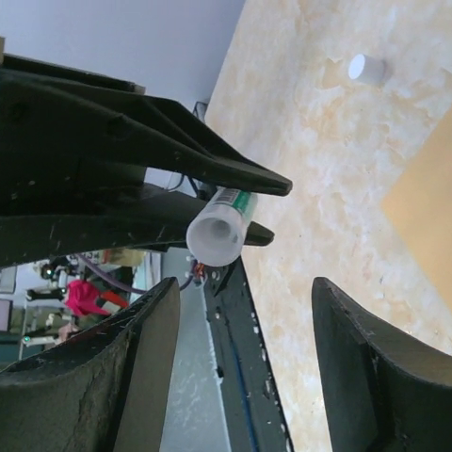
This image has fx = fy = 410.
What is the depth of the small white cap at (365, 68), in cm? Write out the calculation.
Physical size ~ 2.7 cm
Endpoints: (349, 64), (384, 74)
Size in pixels = sqrt((384 - 349)**2 + (74 - 64)**2) = 36 px
Depth = focal length * physical size / size in pixels = 410 * 2.7 / 36 = 30.8 cm
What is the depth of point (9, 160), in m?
0.141
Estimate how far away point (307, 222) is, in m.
0.389
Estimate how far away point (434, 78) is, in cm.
26.9
